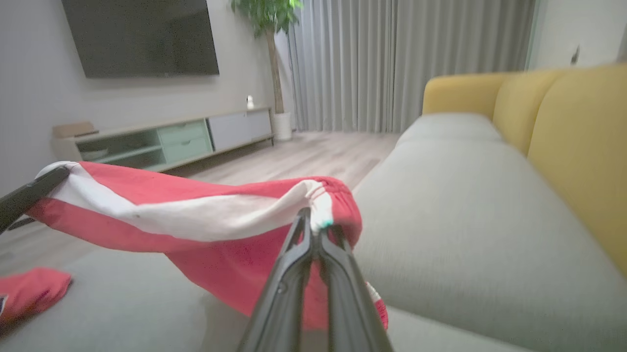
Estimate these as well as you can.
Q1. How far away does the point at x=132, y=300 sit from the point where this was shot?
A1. Approximately 35.0 centimetres

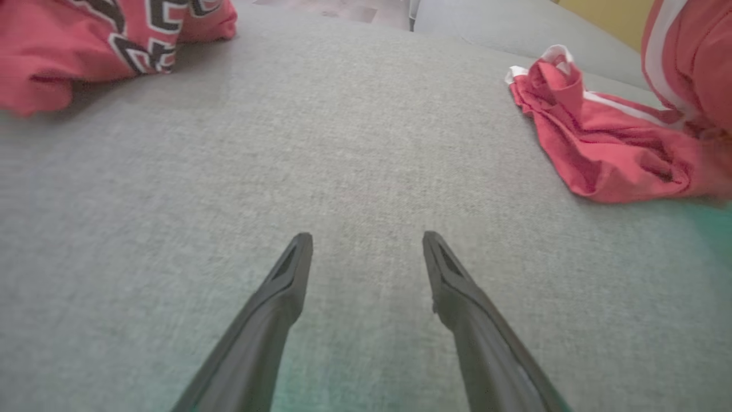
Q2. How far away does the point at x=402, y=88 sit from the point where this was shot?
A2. Approximately 20.7 centimetres

